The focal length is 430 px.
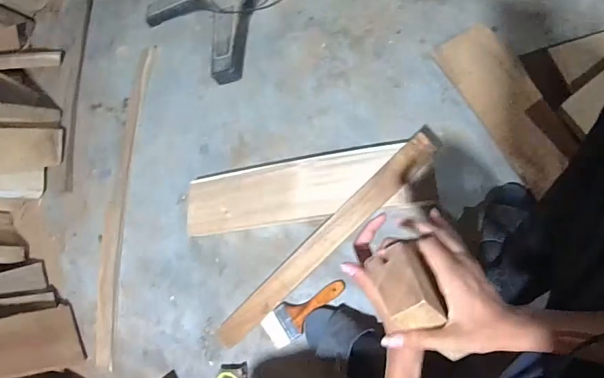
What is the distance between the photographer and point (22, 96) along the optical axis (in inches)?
45.52

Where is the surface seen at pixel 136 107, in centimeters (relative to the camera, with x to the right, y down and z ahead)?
(-45.7, -22.9, 110.1)

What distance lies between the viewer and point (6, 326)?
86.9cm

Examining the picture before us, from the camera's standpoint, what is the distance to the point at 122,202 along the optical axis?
1.04 m

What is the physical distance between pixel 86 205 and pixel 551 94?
116.8 centimetres

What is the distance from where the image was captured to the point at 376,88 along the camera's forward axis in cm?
87.6

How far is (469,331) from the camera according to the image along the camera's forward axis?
0.35m

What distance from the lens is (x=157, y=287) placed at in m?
0.95

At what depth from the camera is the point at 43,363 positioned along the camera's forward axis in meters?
0.89

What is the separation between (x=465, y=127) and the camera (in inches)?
31.38

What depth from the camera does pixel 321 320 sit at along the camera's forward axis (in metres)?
0.78

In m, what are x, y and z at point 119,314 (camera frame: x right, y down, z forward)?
(-0.467, 0.300, 0.974)

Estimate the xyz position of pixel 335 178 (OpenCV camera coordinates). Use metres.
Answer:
(0.067, -0.021, 0.844)

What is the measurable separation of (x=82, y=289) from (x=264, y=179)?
613 mm

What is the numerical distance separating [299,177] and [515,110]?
0.45 metres

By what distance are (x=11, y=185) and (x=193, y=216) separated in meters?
0.65
